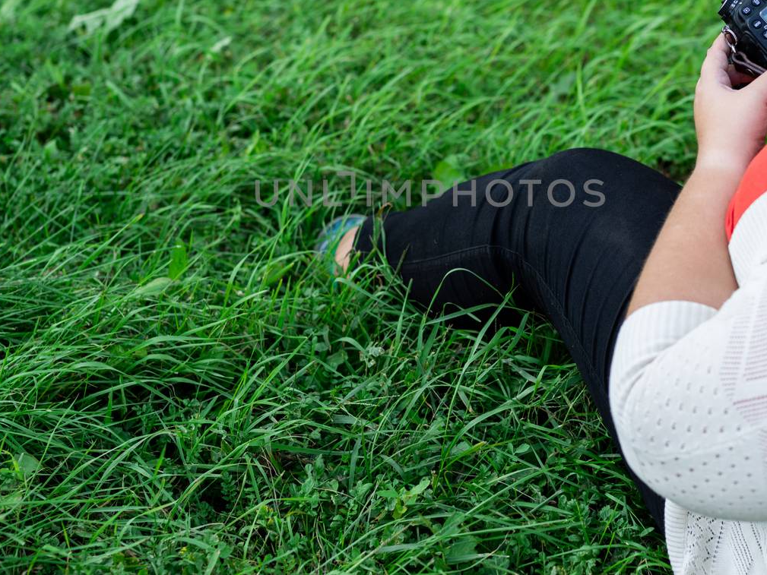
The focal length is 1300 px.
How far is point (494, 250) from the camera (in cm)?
122.0
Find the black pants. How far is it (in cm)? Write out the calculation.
Location: (540, 251)
Opposite edges: (369, 219), (635, 277)
Apparent span = sqrt((635 - 369)^2 + (277 - 219)^2) = 272 px
Actual span ≈ 25.0 cm
Distance = focal length * actual span / apparent span = 1300 * 25.0 / 272 = 119.5 cm
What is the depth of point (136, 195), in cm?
143.2
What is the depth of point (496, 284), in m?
1.25
